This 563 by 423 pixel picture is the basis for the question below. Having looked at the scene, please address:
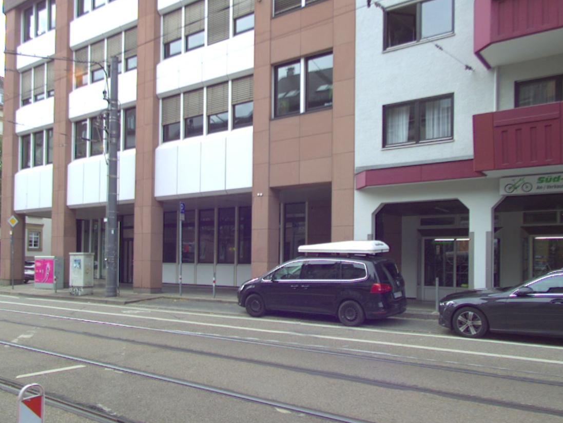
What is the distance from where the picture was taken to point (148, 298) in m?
18.9

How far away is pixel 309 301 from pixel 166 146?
402 inches

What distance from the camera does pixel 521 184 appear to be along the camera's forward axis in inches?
522

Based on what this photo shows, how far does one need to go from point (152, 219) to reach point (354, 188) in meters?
8.67

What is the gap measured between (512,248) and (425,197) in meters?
4.38

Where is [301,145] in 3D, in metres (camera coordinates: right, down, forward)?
(0.60, -2.03, 16.73)

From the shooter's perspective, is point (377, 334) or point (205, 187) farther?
point (205, 187)

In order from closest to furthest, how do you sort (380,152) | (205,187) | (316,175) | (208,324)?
(208,324)
(380,152)
(316,175)
(205,187)

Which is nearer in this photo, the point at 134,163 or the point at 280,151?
the point at 280,151

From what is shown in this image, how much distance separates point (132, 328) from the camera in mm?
10927

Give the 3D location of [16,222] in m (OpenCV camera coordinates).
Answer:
(-12.60, 0.47, 23.16)

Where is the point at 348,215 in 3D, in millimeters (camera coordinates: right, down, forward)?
(1957, 122, 15641)

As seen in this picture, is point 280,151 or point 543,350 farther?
point 280,151

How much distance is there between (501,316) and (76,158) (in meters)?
19.8

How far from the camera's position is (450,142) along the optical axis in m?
14.3

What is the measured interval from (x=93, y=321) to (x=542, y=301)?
9718 mm

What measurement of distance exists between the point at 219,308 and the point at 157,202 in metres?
6.11

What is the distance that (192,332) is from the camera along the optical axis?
10.4 m

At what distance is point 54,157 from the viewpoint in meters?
24.0

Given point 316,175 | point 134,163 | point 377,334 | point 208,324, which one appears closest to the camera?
point 377,334

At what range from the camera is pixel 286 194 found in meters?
18.3

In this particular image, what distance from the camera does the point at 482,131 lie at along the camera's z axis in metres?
12.6

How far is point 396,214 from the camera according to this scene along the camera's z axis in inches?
749
